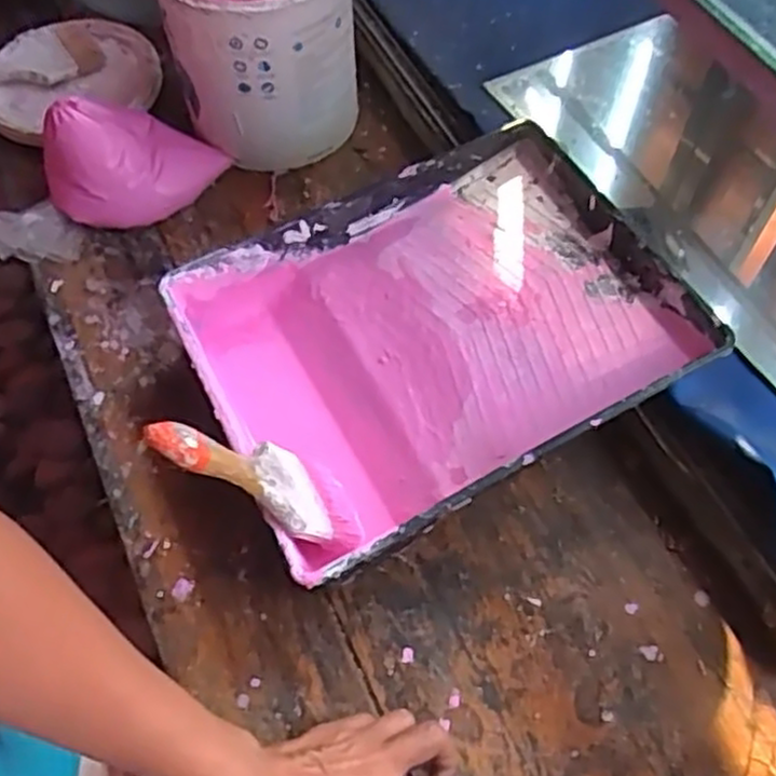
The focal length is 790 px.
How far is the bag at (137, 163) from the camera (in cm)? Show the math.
Endpoints: (44, 123), (232, 164)
Actual size: about 18.0 cm
Size in the image = sqrt((232 - 44)^2 + (164 - 123)^2) = 192 px
Distance = focal length * actual size / size in the image = 790 * 18.0 / 192 = 74.1 cm
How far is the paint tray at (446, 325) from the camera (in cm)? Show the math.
Endpoints: (228, 444), (642, 241)
Actual size: about 36.7 cm
Size in the image = sqrt((642 - 228)^2 + (444 - 241)^2) = 461 px
Distance = focal length * actual size / size in the image = 790 * 36.7 / 461 = 62.9 cm
